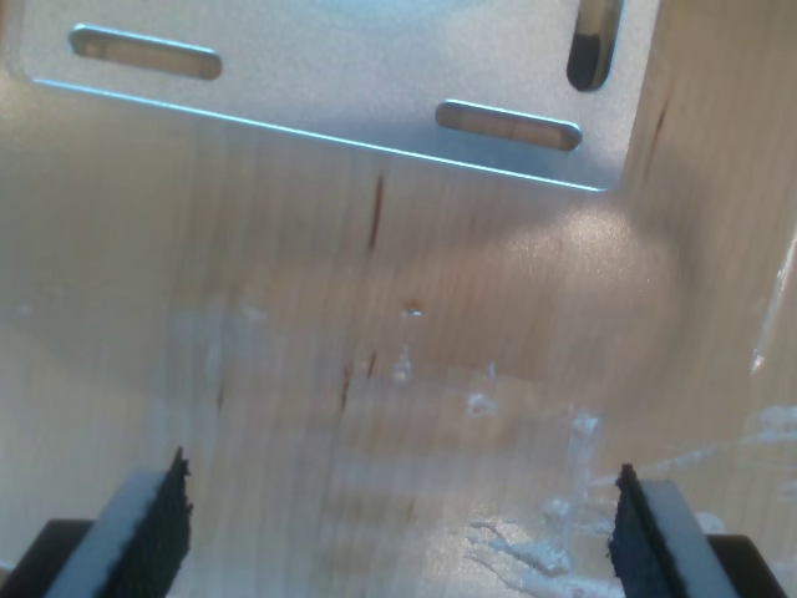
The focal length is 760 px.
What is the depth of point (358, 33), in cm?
15.9
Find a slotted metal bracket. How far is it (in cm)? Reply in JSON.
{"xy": [363, 75], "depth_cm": 16.0}
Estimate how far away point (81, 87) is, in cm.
15.9
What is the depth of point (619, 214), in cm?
17.1
